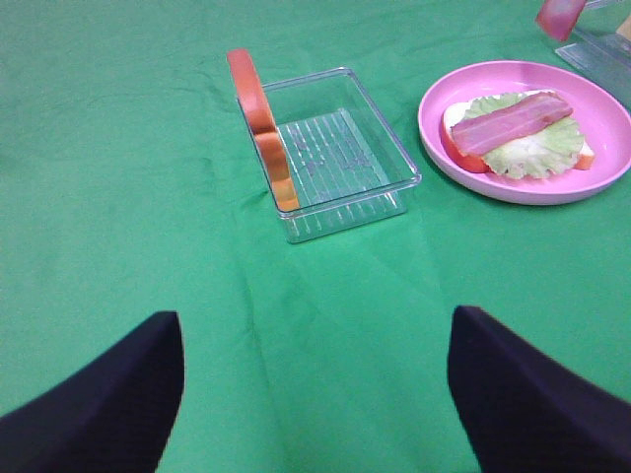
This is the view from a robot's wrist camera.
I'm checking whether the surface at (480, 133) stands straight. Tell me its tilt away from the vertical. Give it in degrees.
74 degrees.

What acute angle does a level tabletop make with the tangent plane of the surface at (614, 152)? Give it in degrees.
39 degrees.

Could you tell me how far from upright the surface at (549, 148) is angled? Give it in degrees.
75 degrees.

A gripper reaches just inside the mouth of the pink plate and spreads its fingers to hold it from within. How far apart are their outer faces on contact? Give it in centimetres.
18.8 cm.

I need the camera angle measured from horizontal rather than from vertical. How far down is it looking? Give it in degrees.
52 degrees.

